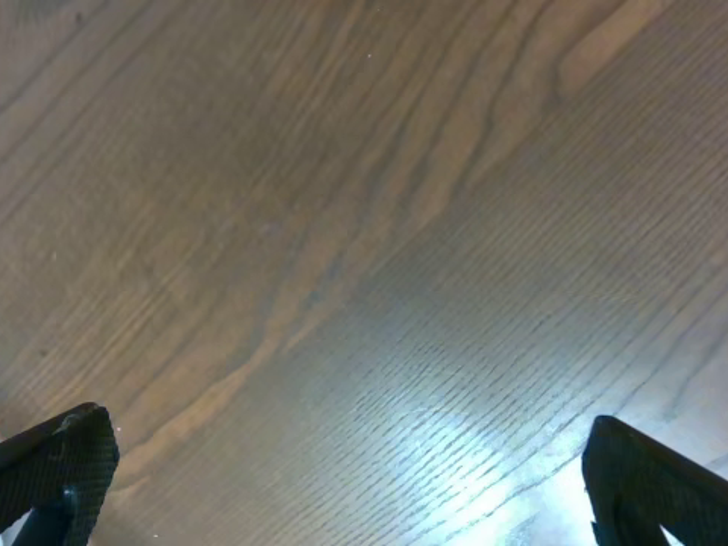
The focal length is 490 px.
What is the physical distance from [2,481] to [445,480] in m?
0.283

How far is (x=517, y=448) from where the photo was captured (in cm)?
30.3

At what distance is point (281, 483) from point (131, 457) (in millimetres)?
111

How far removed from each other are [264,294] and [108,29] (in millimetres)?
188

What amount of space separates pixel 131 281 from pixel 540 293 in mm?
257

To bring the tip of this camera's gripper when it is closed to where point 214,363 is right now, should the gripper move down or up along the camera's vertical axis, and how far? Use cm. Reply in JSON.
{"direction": "down", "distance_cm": 2.5}

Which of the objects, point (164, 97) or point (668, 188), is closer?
point (668, 188)

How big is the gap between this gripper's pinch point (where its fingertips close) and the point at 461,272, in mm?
206

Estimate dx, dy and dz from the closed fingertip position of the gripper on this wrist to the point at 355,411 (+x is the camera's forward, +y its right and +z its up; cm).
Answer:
(21.8, -0.1, -5.4)

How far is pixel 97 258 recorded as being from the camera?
318 mm

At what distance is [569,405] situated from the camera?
0.293 m

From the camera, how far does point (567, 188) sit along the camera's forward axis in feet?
0.895

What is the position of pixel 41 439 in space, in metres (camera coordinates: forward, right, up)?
(0.080, -0.054, -0.028)

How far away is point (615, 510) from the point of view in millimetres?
84

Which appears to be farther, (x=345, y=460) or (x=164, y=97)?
(x=345, y=460)

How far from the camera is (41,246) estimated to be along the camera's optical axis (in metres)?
0.323

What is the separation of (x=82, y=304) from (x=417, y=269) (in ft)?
0.745

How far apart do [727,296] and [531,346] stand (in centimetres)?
10.5

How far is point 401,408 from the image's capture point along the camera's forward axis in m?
0.308

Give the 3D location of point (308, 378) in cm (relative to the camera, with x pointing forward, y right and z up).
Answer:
(31.3, -3.5, -6.7)

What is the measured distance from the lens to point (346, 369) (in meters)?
0.308

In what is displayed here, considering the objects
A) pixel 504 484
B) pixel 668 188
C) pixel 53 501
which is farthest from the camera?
pixel 504 484

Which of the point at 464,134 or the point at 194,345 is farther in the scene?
the point at 194,345

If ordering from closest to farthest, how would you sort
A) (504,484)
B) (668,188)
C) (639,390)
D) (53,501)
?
(53,501) → (668,188) → (639,390) → (504,484)

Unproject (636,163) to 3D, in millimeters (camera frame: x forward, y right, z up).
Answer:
(266, 145, 58)

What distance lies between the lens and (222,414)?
0.326m

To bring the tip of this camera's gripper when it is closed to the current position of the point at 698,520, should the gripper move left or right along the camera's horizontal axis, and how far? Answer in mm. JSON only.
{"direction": "right", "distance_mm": 47}
